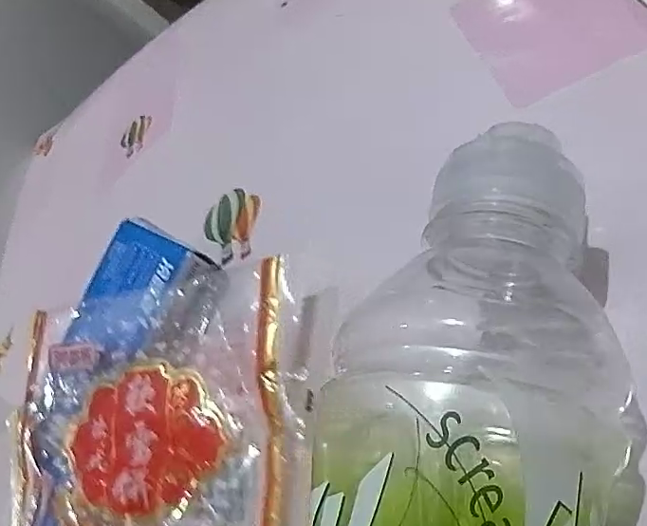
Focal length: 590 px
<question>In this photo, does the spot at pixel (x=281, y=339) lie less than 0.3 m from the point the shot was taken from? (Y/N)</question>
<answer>Y.</answer>
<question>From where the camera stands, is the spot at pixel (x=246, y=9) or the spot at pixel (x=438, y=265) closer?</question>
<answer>The spot at pixel (x=438, y=265).</answer>
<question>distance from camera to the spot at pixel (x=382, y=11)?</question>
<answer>Approx. 0.299 m.</answer>
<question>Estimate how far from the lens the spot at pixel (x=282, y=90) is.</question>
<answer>Approx. 0.320 m.</answer>
